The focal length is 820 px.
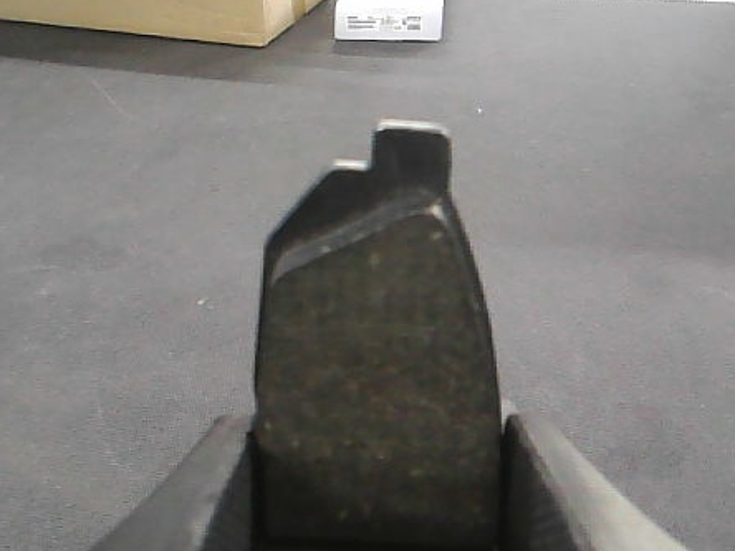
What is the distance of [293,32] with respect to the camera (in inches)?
43.74

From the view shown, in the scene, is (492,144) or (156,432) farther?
(492,144)

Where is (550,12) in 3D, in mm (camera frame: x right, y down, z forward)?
(263, -380, 1176)

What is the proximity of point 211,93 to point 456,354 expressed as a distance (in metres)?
0.869

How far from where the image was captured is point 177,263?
643 mm

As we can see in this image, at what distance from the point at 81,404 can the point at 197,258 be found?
0.170m

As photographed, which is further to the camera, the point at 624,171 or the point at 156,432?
the point at 624,171

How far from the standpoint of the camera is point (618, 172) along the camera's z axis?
0.764 meters

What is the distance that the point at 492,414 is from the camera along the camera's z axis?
0.393 ft

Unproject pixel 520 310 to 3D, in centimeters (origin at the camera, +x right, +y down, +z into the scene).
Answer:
(11.0, 2.5, 58.7)

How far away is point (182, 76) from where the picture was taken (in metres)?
0.982

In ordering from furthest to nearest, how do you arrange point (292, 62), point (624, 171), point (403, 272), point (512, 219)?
point (292, 62) → point (624, 171) → point (512, 219) → point (403, 272)

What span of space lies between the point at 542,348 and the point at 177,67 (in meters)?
0.652

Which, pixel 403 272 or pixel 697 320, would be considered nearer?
pixel 403 272

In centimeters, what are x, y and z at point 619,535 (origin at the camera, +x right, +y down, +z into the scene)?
(2.6, 2.7, 8.4)

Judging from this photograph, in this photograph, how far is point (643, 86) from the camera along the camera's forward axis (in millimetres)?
940

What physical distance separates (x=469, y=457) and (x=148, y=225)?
612 millimetres

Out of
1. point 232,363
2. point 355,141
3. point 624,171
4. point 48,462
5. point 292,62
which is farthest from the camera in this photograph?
point 292,62

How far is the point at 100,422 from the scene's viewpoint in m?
0.501

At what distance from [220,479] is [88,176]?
0.728m

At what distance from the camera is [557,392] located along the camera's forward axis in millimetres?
515

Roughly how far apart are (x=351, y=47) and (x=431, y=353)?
992 millimetres

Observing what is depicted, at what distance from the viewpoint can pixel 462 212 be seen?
69.4 cm
